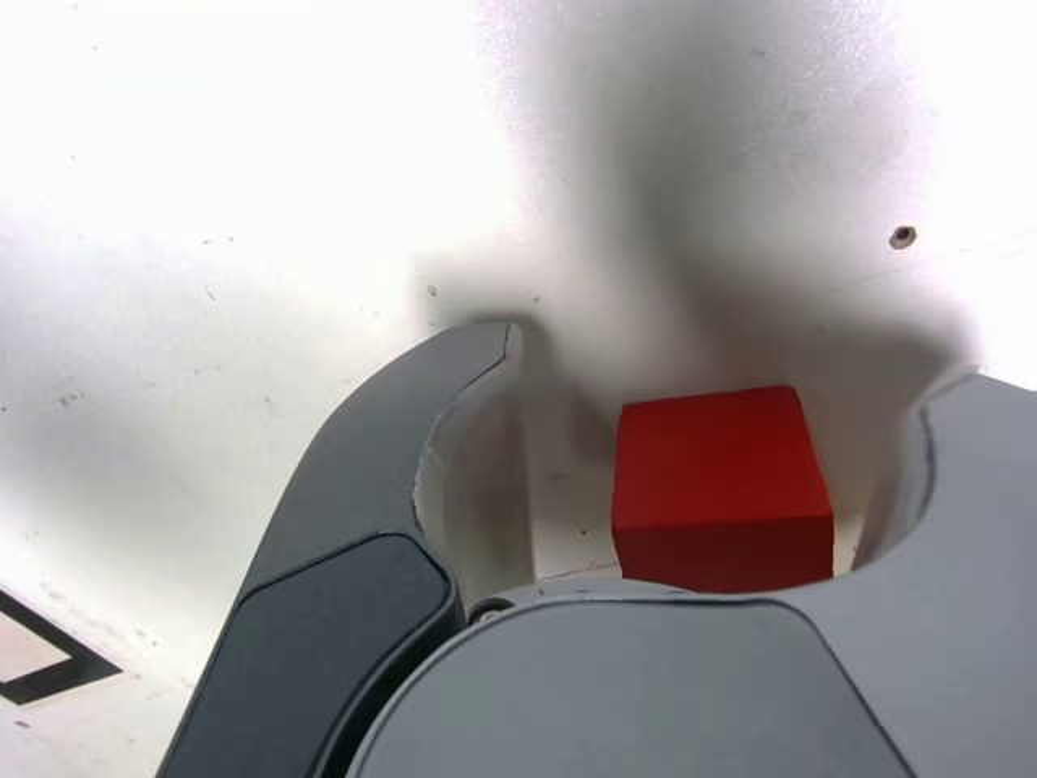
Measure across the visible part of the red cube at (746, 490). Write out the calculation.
Actual size ≈ 3.9 cm
Edges: (613, 506), (825, 481)
Size in pixels = √((825 - 613)² + (506 - 481)²) = 213 px
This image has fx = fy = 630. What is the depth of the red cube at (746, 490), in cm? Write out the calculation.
Depth = focal length · actual size / size in pixels = 630 · 3.9 / 213 = 11.5 cm
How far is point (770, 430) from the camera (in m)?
0.130
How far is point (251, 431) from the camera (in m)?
0.183
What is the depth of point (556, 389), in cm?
15.5
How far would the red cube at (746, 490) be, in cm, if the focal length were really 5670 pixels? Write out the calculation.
Depth = focal length · actual size / size in pixels = 5670 · 3.9 / 213 = 103.8 cm
